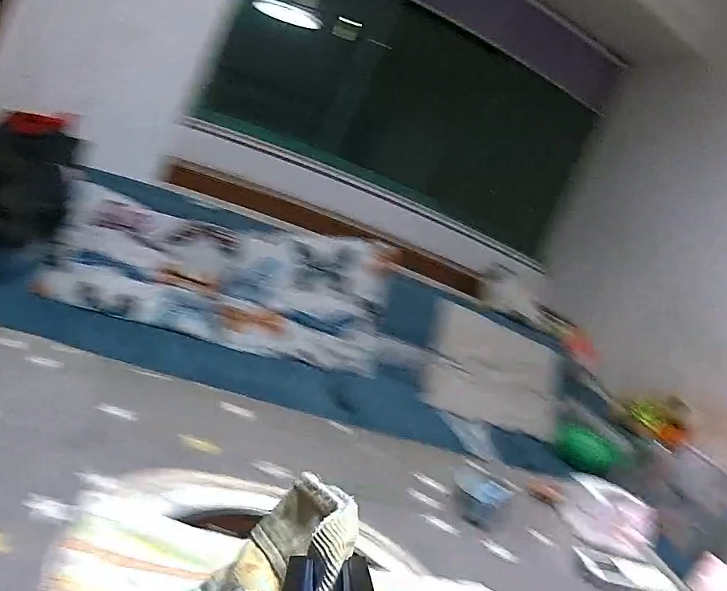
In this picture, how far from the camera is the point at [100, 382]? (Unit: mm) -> Roughly 566mm.
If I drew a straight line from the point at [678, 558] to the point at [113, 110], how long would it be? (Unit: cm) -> roughly 246.1cm
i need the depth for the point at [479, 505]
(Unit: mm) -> Depth: 602mm.
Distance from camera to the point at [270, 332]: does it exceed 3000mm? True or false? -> False.
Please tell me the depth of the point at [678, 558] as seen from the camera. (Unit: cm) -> About 159.4cm.
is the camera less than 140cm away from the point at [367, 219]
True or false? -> False.
